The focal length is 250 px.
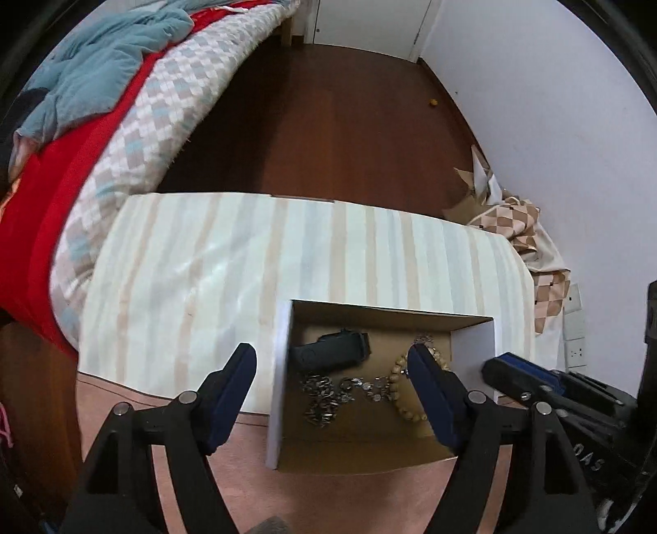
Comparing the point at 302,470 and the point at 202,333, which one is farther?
the point at 202,333

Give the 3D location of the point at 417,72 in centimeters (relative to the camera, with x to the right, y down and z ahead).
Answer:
(64.9, -153.8, 132.0)

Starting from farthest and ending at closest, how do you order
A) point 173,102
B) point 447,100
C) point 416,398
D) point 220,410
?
1. point 447,100
2. point 173,102
3. point 416,398
4. point 220,410

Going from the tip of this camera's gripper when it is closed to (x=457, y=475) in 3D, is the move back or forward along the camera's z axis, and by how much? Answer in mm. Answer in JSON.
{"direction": "back", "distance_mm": 88}

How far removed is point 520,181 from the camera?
0.732m

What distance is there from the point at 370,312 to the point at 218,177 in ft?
2.643

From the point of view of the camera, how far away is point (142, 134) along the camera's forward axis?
0.261 m

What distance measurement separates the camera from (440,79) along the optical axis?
1.181 meters

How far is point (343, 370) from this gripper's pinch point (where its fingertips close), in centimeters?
9.8

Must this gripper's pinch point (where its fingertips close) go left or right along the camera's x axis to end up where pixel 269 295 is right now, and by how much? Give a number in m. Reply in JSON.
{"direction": "left", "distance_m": 0.056}

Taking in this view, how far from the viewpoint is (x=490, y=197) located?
64.8 centimetres

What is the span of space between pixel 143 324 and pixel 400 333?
0.841ft

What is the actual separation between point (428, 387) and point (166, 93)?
1.816 ft

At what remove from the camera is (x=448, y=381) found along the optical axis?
83 mm

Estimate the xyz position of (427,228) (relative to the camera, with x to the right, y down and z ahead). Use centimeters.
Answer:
(11.6, -6.0, 28.0)

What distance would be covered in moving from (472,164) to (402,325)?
1.188 m

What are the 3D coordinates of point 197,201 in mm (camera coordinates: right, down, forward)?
(-152, -89, 249)

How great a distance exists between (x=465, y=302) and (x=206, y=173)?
34.33 inches

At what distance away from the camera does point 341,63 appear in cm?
119.1

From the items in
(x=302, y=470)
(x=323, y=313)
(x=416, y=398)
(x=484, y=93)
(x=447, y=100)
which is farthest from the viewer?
(x=447, y=100)

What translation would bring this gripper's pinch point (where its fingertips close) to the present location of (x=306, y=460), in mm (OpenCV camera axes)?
(-17, 96, 17)

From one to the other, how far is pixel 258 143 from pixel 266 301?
0.839 m

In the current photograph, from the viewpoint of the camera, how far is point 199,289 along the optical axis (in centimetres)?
21.9

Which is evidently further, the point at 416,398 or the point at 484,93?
the point at 484,93

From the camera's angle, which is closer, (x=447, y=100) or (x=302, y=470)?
(x=302, y=470)

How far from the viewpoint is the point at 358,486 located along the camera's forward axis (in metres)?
0.180

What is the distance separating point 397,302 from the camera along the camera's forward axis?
0.246 metres
